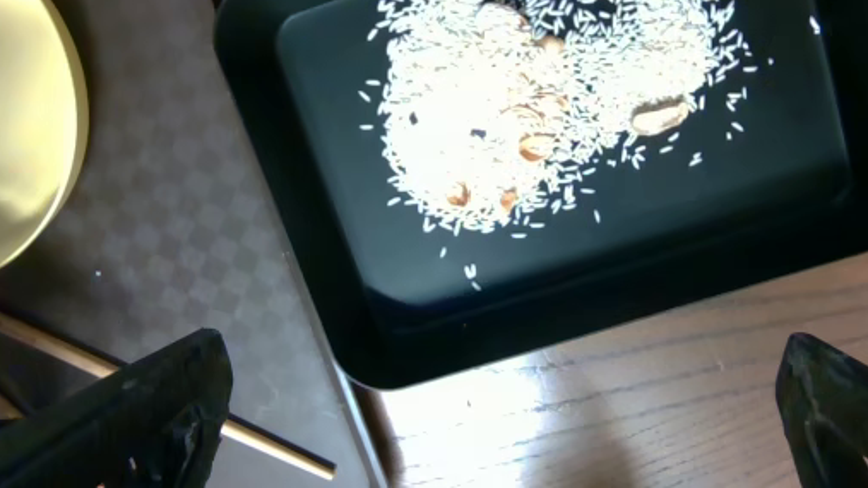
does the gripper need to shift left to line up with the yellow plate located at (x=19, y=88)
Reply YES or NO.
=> YES.
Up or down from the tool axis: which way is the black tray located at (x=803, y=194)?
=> Down.
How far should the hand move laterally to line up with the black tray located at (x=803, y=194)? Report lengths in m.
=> 0.151 meters to the right.
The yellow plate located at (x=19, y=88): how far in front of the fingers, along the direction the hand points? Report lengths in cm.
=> Approx. 18.6 centimeters.
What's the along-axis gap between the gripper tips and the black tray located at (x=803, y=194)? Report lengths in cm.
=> Approx. 17.5 centimeters.
